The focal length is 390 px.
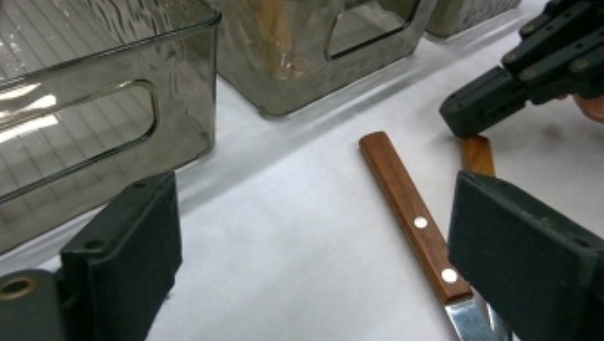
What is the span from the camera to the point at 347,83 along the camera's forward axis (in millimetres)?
260

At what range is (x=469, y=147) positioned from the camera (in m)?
0.229

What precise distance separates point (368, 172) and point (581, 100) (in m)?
0.122

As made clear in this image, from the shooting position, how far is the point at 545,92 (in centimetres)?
20.6

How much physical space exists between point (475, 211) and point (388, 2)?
252 mm

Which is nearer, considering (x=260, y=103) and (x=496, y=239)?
(x=496, y=239)

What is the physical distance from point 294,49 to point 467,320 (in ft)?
0.475

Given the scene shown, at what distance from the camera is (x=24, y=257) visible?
0.501 feet

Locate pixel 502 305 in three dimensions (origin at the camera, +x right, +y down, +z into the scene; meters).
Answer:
(0.042, 0.029, 0.085)

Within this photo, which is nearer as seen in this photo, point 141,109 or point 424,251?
point 424,251

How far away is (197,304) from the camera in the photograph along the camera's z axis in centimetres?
15.5

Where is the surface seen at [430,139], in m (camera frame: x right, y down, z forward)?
(0.078, -0.019, 0.244)

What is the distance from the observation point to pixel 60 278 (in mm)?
64

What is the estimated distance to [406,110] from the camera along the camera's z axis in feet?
0.848

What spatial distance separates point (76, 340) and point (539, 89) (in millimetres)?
226

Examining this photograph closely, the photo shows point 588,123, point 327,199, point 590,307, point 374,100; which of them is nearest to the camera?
point 590,307

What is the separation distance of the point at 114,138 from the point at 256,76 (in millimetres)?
83

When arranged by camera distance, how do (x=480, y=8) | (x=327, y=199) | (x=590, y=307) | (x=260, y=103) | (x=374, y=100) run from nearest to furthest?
(x=590, y=307) < (x=327, y=199) < (x=260, y=103) < (x=374, y=100) < (x=480, y=8)

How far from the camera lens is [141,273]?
0.074 m

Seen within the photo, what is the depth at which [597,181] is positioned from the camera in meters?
0.244

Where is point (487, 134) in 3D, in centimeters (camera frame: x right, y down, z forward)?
(11.9, -2.3, 25.6)

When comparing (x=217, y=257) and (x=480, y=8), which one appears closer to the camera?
(x=217, y=257)

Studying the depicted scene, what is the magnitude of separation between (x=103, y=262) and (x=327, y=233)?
134 millimetres
